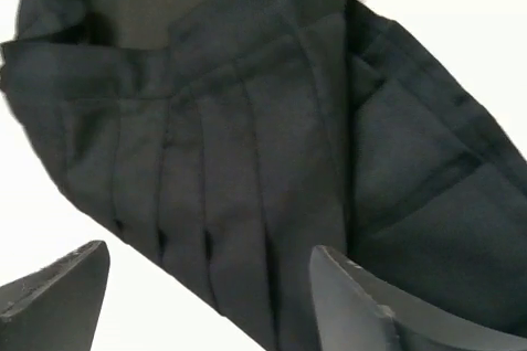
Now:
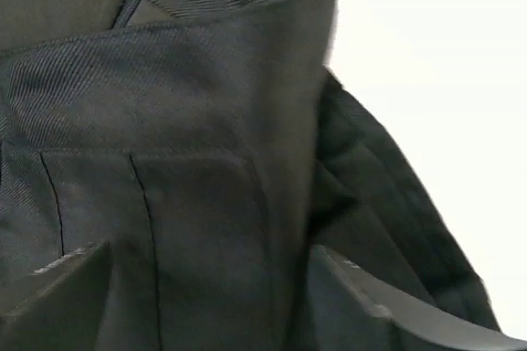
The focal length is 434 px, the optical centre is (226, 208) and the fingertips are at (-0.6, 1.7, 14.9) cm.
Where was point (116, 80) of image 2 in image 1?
[224, 17]
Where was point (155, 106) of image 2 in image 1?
[244, 24]
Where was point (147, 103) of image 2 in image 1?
[240, 24]
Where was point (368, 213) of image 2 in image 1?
[397, 86]
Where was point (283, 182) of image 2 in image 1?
[319, 49]
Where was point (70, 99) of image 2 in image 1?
[202, 38]
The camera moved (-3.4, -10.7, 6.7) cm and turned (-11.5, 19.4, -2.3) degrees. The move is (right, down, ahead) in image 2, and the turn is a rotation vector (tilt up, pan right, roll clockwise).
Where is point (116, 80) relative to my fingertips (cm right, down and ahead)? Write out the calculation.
Match in image 1: (224, 17)
Lens distortion: small
Corrected for the turn = (224, 17) rotated by (11.5, -19.4, 2.3) degrees = (72, -120)
Parallax in y = -120 − 80 = -200 px
Pixels from centre = -120 − 208 = -328 px
Depth = (focal length × move down − pixels from centre × move ahead) / parallax = (434 × (-10.7) − (-328) × 6.7) / (-200) = (-4643.8 − (-2197.6)) / (-200) = -2446.2 / (-200) = 12.2 cm
Right of the camera = (x − centre x) × depth / focal length = (116 − 226) × 12.2 / 434 = -3.1 cm
Down from the camera = (y − centre y) × depth / focal length = (80 − 208) × 12.2 / 434 = -3.6 cm
From the fingertips = (right, down, depth) − fingertips = (-3.1, -3.6, 12.2) − (-0.6, 1.7, 14.9) = (-2.5, -5.3, -2.7) cm
Would closing now pinch that exact spot? no
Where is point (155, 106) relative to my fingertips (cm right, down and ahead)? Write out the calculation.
Match in image 1: (244, 24)
Lens distortion: small
Corrected for the turn = (244, 24) rotated by (11.5, -19.4, 2.3) degrees = (96, -104)
Parallax in y = -104 − 106 = -210 px
Pixels from centre = -104 − 208 = -312 px
Depth = (focal length × move down − pixels from centre × move ahead) / parallax = (434 × (-10.7) − (-312) × 6.7) / (-210) = (-4643.8 − (-2090.4)) / (-210) = -2553.4 / (-210) = 12.2 cm
Right of the camera = (x − centre x) × depth / focal length = (155 − 226) × 12.2 / 434 = -2.0 cm
Down from the camera = (y − centre y) × depth / focal length = (106 − 208) × 12.2 / 434 = -2.9 cm
From the fingertips = (right, down, depth) − fingertips = (-2.0, -2.9, 12.2) − (-0.6, 1.7, 14.9) = (-1.4, -4.6, -2.7) cm
Would closing now pinch that exact spot? no
